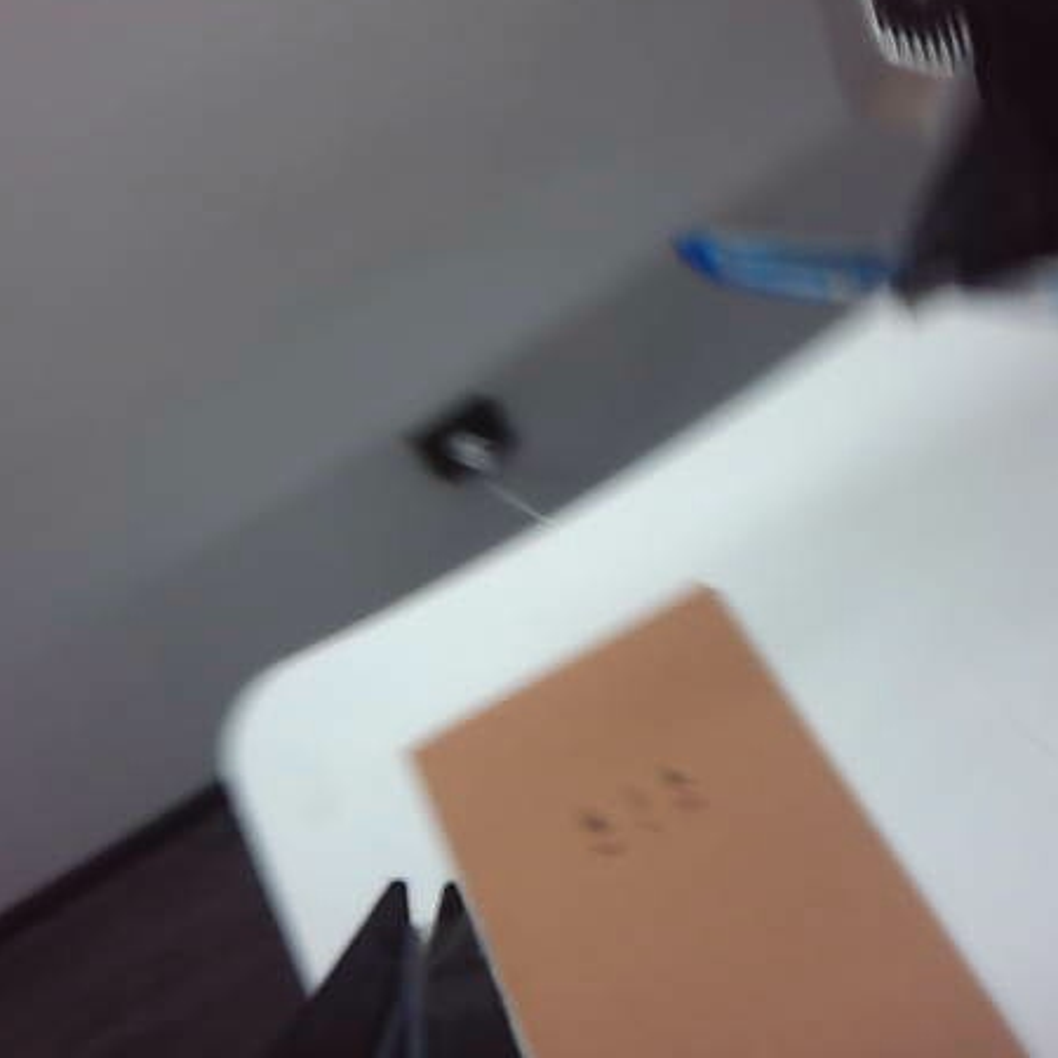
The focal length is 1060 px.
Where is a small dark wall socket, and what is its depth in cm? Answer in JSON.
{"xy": [469, 445], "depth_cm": 104.9}
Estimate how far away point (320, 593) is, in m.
1.120
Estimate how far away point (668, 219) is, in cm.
97.1
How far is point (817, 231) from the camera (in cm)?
107.1
